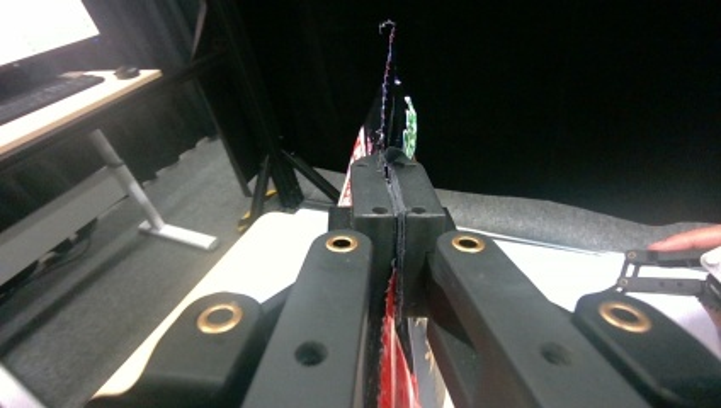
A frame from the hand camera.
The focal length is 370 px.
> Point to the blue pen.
no blue pen in view
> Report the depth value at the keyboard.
1.21 m
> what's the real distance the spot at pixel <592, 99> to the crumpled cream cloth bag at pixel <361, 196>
no crumpled cream cloth bag visible
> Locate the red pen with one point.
no red pen visible
